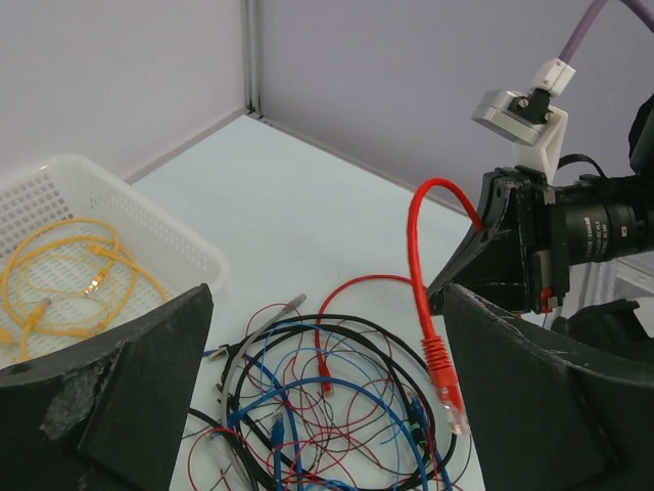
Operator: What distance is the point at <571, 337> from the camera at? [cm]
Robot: 47.0 cm
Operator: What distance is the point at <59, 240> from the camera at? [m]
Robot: 0.584 m
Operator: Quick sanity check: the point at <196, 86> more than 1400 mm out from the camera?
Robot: no
